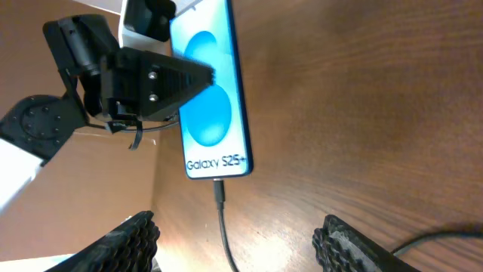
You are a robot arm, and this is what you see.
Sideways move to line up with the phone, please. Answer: Left by 2.2 cm.
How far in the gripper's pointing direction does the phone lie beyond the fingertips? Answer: 12.3 cm.
